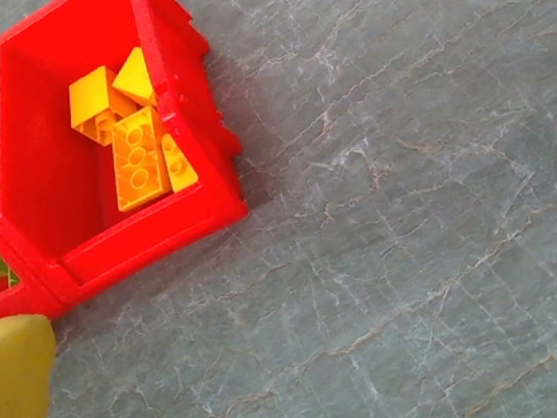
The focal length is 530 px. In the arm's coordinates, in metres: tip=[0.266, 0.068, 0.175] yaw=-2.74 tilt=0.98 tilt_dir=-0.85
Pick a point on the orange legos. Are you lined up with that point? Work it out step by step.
Orange legos: pixel (131, 150)
Spot straight below the gripper: (478, 376)
Gap right in the picture ≈ -0.192 m
Gap up in the picture ≈ 0.133 m
Picture right, in the arm's axes = (cos(yaw), sin(yaw)) = (cos(-2.74), sin(-2.74)) = (-0.920, -0.391)
Picture up, in the arm's axes = (-sin(yaw), cos(yaw)) = (0.391, -0.920)
Move = gap right · picture right + gap up · picture up = -0.192 · (-0.920, -0.391) + 0.133 · (0.391, -0.920) = (0.229, -0.047) m
Target = tip + move = (0.266, 0.068) + (0.229, -0.047) = (0.495, 0.021) m
Distance to move = √(0.229² + (-0.047)²) = 0.234 m
Lined up (within 0.02 m)? 0.234 ≥ 0.02, so no
